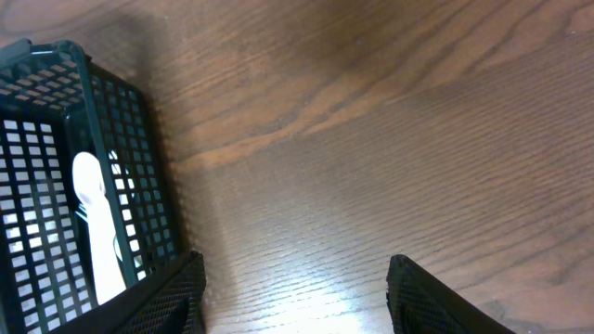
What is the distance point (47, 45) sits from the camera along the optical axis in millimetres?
225

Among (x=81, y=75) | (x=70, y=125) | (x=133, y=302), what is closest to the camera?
(x=133, y=302)

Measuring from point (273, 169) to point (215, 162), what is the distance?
0.190 feet

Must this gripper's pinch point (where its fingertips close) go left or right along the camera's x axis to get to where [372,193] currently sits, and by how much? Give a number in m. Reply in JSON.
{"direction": "right", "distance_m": 0.068}

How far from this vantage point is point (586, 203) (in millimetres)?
229

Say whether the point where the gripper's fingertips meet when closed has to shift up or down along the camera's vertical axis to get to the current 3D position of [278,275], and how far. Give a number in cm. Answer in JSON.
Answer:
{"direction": "down", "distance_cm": 6.6}

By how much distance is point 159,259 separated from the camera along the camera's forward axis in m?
0.249

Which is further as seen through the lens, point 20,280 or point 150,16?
point 150,16

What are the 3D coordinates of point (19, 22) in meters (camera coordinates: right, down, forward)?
(-0.311, -0.162, 0.339)

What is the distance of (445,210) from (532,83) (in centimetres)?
12.1

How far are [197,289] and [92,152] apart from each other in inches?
11.52

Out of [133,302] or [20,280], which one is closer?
[133,302]

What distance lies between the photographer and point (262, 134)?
0.282 metres

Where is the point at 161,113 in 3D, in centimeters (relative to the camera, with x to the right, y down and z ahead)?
(-13.5, -5.3, 30.3)

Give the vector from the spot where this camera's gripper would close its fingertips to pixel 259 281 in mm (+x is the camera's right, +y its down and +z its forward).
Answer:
(-32, 74, 186)

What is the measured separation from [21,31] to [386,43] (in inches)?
15.70

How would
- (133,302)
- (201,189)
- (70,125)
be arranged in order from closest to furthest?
1. (133,302)
2. (201,189)
3. (70,125)

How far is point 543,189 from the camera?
23.5 cm

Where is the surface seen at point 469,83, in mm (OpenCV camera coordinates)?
(144, -67, 247)

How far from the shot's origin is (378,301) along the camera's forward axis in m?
0.259

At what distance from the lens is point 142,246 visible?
232 mm

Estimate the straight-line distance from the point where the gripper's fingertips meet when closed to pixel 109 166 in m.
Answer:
0.186

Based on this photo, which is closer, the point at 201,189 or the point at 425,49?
the point at 425,49

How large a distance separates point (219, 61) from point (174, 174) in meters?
0.120

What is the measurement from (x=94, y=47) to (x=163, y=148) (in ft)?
0.456

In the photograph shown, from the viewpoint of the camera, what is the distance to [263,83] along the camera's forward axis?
0.925 ft

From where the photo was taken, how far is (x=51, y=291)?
0.276 m
